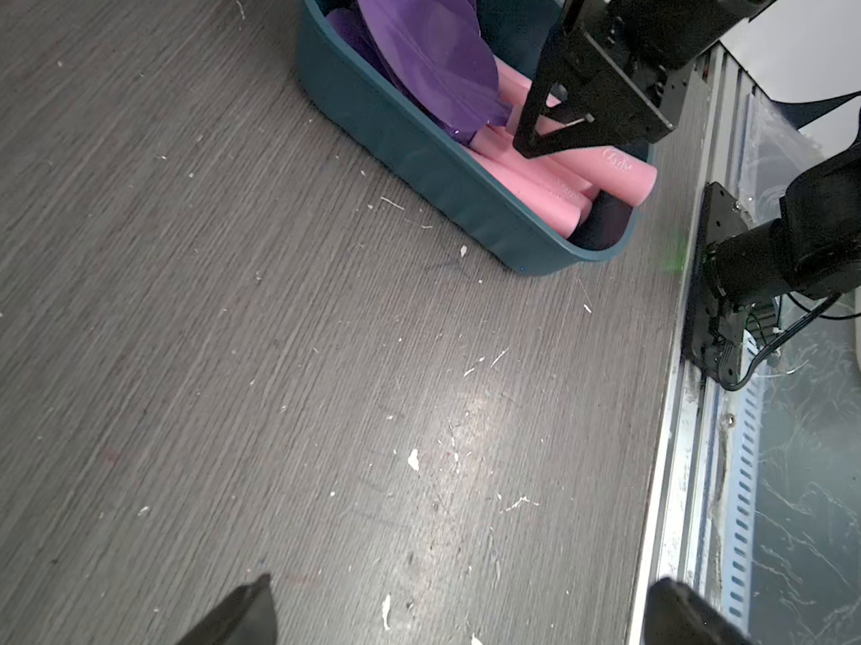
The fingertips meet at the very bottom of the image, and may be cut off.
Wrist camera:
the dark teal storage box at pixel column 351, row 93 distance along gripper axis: 0.226m
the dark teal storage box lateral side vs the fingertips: left
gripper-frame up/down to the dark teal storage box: 0.094m up
